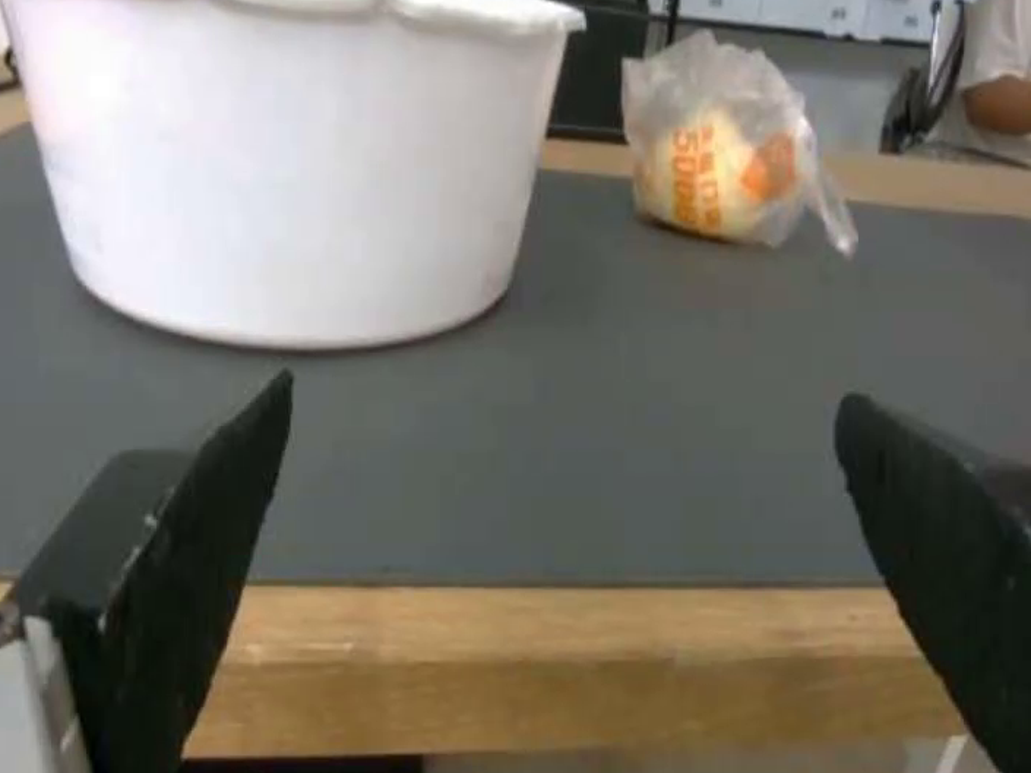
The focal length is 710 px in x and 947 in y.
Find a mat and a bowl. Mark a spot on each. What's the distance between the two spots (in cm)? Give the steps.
Mat: pixel (623, 428), depth ≈ 25.0 cm
Bowl: pixel (275, 152), depth ≈ 22.8 cm
Offset in the image plane ≈ 13.3 cm
Depth offset = 25.0 - 22.8 = 2.2 cm
Distance = sqrt(offset in the image plane^2 + depth offset^2) = sqrt(13.3^2 + 2.2^2) = 13.5 cm
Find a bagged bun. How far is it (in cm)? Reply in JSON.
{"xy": [721, 152], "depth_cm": 40.6}
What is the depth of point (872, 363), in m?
0.32
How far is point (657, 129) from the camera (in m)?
0.41
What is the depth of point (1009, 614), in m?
0.08
